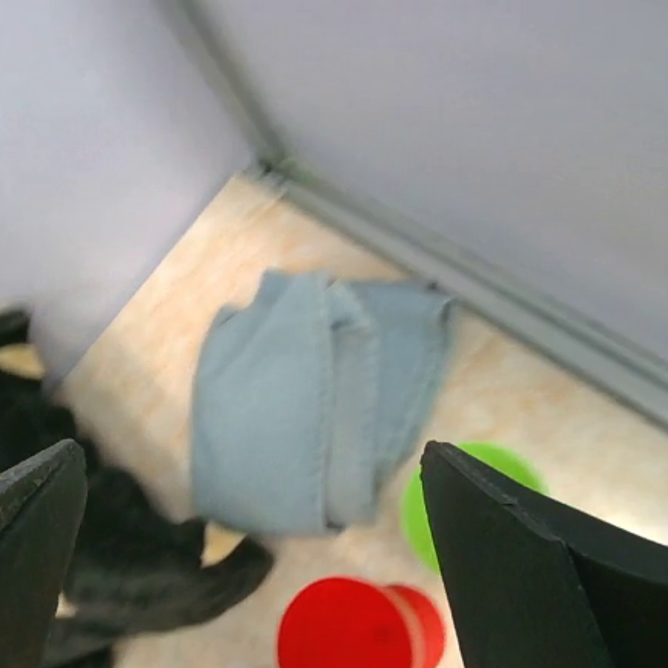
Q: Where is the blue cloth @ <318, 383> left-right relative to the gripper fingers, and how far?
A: 1.9 in to the right
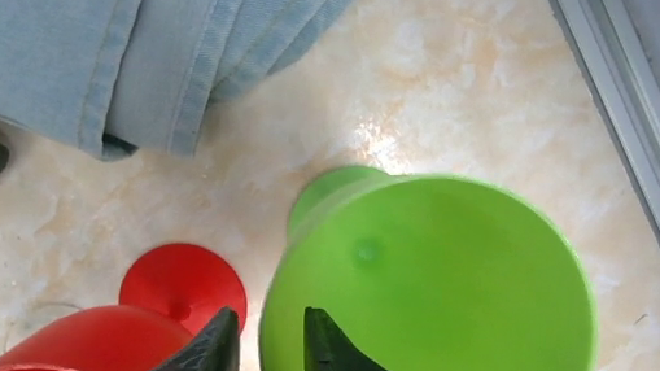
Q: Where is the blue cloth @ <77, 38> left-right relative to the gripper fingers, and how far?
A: 3.6 in to the left
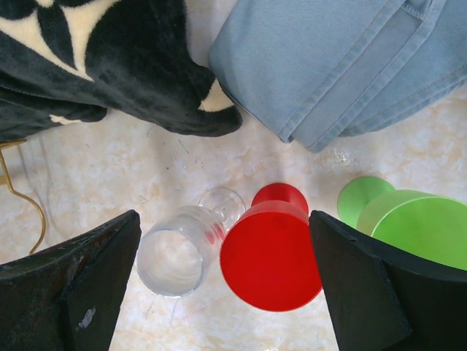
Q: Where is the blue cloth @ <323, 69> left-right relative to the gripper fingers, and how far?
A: 4.1 in to the right
